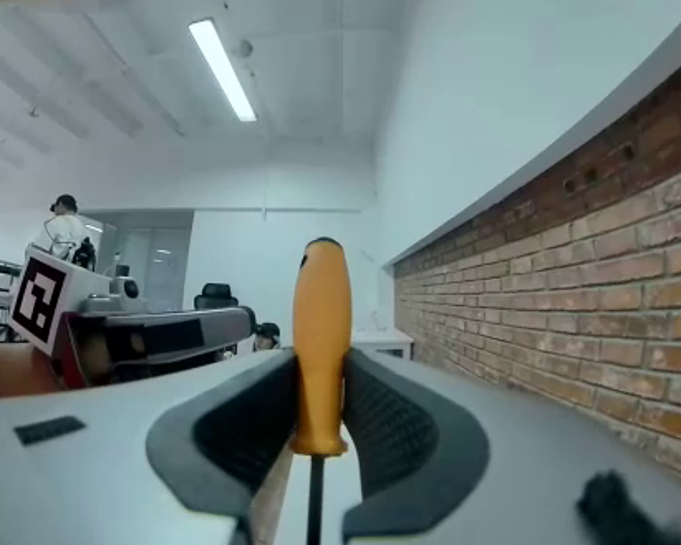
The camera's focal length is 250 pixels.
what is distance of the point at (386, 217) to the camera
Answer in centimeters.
244.1 centimeters
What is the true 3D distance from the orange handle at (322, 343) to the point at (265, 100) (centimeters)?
315.5 centimeters
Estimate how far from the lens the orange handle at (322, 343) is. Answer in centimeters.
10.8 centimeters
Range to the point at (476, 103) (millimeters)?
689 millimeters
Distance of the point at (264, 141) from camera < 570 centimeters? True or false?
True
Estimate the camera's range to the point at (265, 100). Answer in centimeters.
236.9 centimeters
